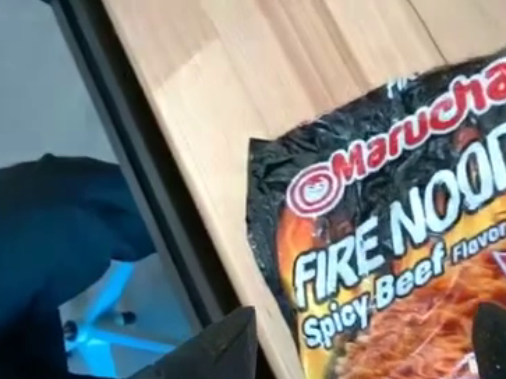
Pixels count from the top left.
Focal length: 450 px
What is the full left/right, up/down, forward/back move of the jaws toward the dark Fire Noodle packet located at <476, 234>? Reply in plain English. To get to the dark Fire Noodle packet located at <476, 234>: 31 millimeters right, 17 millimeters up and 19 millimeters forward.
